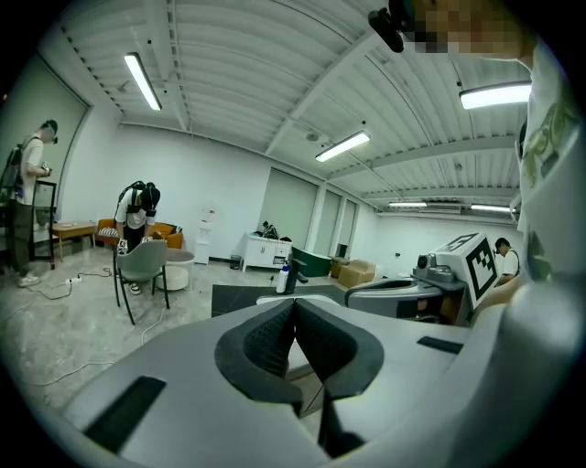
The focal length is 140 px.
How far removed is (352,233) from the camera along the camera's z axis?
197.11 inches

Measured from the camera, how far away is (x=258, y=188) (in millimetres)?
3348

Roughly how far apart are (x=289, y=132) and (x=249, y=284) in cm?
305.8

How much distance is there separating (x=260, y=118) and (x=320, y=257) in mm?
3510

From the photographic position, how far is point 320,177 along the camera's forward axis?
3.849m

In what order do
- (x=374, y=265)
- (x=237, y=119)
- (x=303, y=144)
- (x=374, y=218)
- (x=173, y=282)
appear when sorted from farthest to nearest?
(x=374, y=218), (x=374, y=265), (x=303, y=144), (x=237, y=119), (x=173, y=282)

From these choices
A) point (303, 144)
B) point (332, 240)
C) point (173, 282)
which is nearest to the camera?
point (173, 282)

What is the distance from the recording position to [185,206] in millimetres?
2623

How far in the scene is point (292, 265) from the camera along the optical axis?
2.416ft

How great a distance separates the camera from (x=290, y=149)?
3.047 m

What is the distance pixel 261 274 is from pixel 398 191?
4.572m

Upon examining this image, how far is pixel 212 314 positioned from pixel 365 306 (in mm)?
486

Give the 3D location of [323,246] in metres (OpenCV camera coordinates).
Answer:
(1.027, 0.441, 4.571)

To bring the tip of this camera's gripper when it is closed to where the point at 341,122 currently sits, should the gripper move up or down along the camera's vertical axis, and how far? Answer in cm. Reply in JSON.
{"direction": "up", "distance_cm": 189.9}

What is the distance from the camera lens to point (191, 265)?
1558 millimetres

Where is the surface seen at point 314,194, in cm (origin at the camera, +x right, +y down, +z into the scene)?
(66.6, -122.0, 418.6)

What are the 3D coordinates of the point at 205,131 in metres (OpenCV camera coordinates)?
(-2.016, -2.363, 2.443)

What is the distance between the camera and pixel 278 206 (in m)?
3.696

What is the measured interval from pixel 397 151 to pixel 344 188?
87.69 inches

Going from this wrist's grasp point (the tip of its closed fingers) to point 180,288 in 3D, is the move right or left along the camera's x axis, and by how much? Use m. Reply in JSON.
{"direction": "left", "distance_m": 1.503}

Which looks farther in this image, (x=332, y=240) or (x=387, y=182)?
(x=332, y=240)

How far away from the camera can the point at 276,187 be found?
142.04 inches

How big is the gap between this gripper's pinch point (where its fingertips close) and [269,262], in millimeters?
3119

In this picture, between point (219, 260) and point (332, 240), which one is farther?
point (332, 240)

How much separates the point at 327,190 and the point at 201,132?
388.9cm

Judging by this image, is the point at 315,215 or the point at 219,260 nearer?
the point at 219,260

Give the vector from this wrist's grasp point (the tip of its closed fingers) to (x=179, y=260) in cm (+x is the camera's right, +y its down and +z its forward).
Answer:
(-142.4, 28.3, 132.7)
